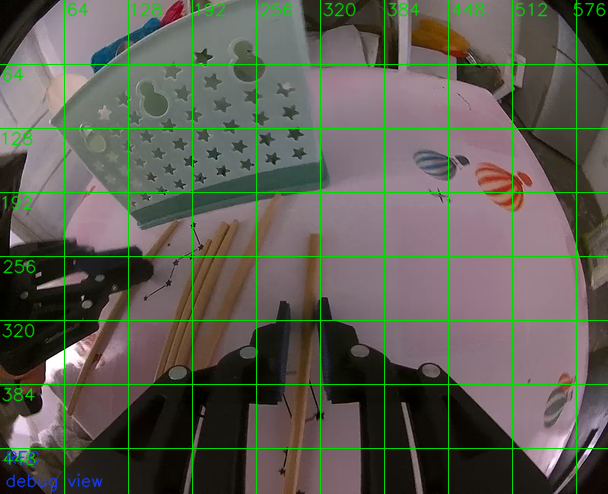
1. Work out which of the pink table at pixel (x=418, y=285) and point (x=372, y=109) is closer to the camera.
Of the pink table at pixel (x=418, y=285) and point (x=372, y=109), nearest the camera position is the pink table at pixel (x=418, y=285).
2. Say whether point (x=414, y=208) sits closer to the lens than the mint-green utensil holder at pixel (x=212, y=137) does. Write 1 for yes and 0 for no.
0
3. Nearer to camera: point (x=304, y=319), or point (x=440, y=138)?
Of point (x=304, y=319) and point (x=440, y=138), nearest the camera position is point (x=304, y=319).
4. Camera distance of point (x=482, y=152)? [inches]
Point (x=482, y=152) has a depth from the camera of 7.0 in.
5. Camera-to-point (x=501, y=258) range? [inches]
Point (x=501, y=258) has a depth from the camera of 4.9 in.
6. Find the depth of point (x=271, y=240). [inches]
In this image, the depth of point (x=271, y=240) is roughly 6.3 in.
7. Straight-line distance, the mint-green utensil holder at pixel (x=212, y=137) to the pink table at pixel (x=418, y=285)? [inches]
The actual distance between the mint-green utensil holder at pixel (x=212, y=137) and the pink table at pixel (x=418, y=285) is close to 6.2 in.
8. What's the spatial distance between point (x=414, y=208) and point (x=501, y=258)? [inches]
Between point (x=414, y=208) and point (x=501, y=258), the distance is 3.2 in.
